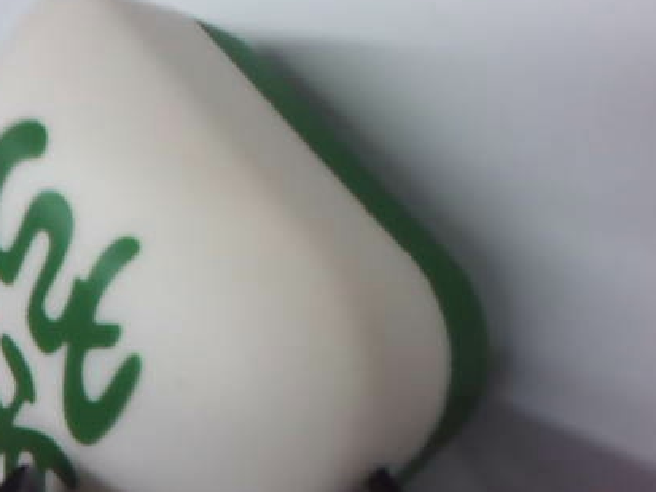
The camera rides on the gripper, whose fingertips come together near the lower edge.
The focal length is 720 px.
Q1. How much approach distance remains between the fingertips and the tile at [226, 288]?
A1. Close to 14 mm.

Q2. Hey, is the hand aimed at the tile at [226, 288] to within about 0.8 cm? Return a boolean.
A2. false

